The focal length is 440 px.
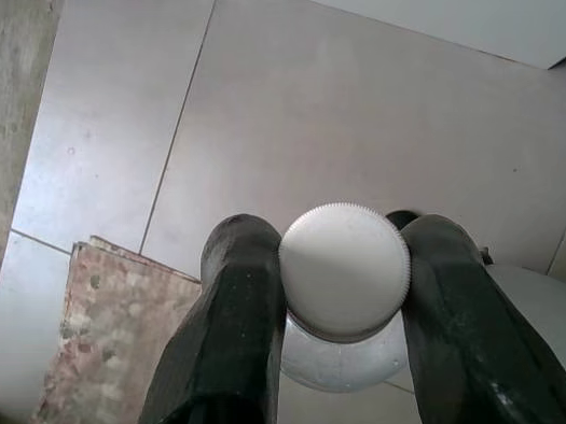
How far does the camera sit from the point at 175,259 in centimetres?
72.3

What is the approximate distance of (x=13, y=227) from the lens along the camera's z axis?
30.85 inches

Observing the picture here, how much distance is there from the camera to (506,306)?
6.4cm

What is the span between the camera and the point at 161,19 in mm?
692

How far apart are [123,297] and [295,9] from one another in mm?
535

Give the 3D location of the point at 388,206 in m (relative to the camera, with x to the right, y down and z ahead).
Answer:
(0.158, -0.009, 0.644)

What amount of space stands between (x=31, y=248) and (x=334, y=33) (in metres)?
0.62

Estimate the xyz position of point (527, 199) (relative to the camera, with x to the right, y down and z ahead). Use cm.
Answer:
(35.0, -1.8, 60.1)

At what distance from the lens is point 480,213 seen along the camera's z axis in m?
0.61

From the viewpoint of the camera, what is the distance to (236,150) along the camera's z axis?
0.69 meters

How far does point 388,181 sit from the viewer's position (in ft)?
2.10

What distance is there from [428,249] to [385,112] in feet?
1.93

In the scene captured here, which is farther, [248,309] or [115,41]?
[115,41]

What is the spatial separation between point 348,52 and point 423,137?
165 mm

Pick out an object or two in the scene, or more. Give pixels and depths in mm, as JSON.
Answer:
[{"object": "round white ribbed cap", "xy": [344, 271], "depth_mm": 82}, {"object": "faded patterned rug", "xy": [91, 363], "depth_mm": 762}]

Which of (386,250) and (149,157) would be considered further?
(149,157)

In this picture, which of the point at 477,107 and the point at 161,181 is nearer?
the point at 477,107

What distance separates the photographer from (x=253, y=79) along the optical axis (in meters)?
0.67
